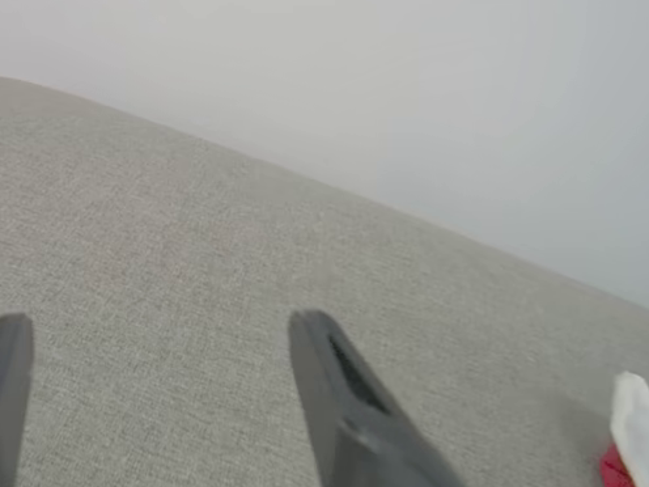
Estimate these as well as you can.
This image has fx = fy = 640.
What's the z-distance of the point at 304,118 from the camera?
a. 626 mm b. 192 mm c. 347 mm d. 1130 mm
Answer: a. 626 mm
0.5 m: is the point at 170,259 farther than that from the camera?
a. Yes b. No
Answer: b. No
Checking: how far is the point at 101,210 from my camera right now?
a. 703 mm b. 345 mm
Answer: b. 345 mm
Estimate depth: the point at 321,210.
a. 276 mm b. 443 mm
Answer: b. 443 mm
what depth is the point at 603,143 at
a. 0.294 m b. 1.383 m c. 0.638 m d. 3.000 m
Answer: c. 0.638 m
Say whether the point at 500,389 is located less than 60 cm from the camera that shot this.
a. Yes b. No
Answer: a. Yes
